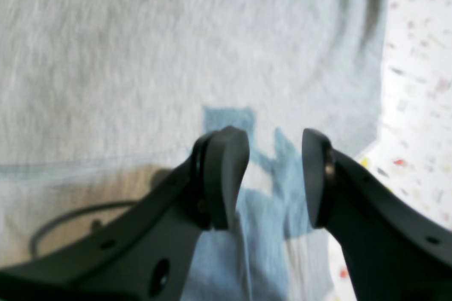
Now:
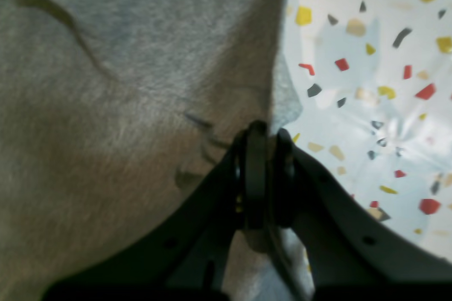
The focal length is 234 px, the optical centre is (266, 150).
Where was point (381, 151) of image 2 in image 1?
out of view
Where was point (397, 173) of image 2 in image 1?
out of view
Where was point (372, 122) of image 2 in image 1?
out of view
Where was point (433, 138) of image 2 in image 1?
out of view
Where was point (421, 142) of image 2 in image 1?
out of view
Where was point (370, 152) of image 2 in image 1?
out of view
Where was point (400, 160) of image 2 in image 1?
out of view
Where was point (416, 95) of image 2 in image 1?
out of view
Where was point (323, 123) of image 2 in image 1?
out of view
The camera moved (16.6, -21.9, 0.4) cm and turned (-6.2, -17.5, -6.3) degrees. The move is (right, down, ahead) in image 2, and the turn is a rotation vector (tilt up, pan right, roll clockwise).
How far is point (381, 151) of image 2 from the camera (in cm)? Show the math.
Same point in image 1: out of view, so can't triangulate
Depth by eye ~ 16.7 cm
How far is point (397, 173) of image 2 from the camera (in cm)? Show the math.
Same point in image 1: out of view, so can't triangulate
Depth by eye ~ 16.8 cm
